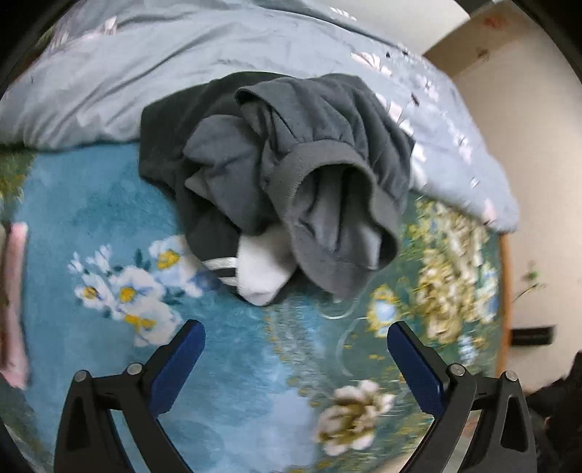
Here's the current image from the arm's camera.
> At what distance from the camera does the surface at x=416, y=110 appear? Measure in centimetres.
52.2 cm
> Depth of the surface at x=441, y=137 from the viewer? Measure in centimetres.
51.2 cm
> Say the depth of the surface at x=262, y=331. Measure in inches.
10.4 in
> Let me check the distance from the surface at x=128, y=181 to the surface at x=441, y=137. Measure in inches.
30.8 in
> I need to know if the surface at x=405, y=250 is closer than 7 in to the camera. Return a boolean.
False
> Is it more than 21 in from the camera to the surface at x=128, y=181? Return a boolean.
False
